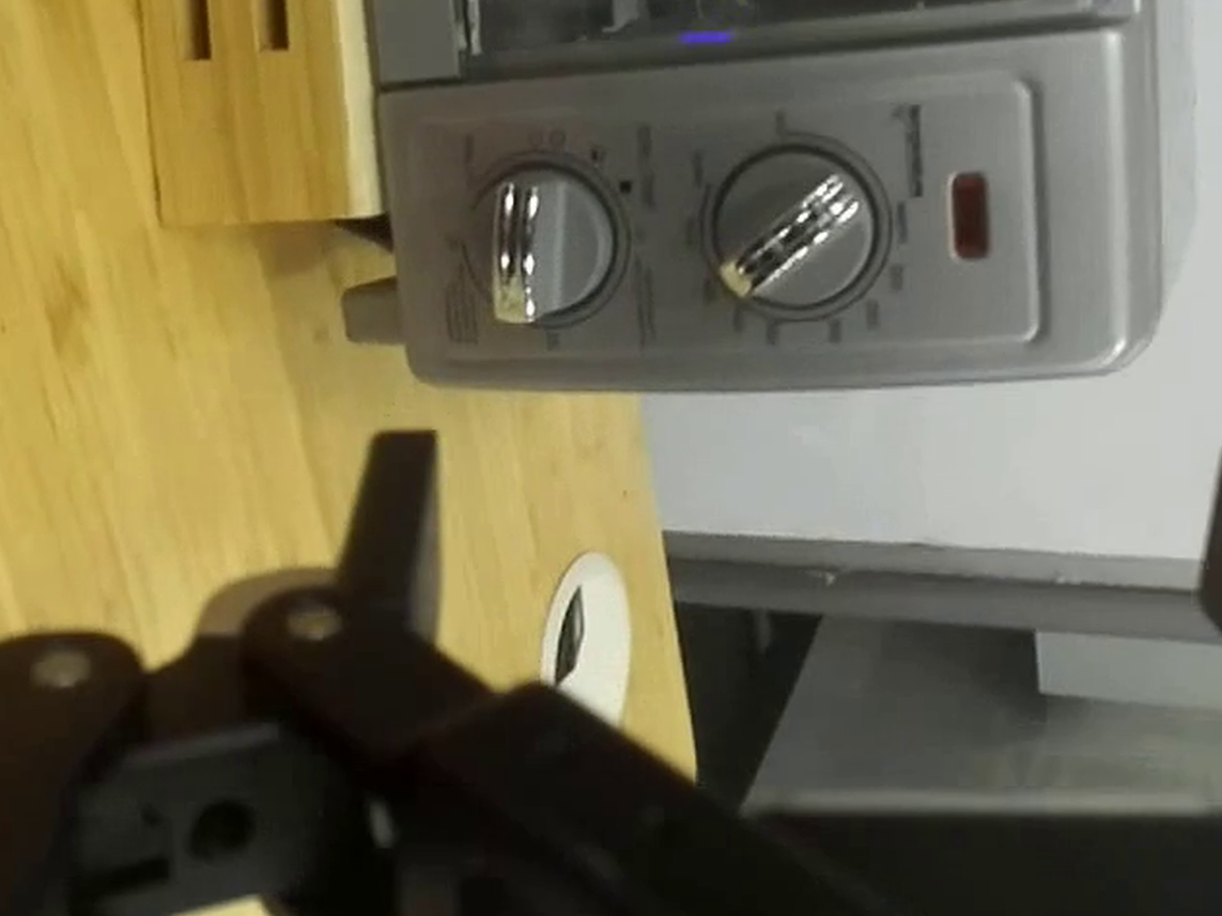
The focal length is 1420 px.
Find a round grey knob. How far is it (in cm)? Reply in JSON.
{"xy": [549, 264], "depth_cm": 34.2}
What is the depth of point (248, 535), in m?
0.416
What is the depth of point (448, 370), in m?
0.367
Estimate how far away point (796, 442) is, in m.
0.893
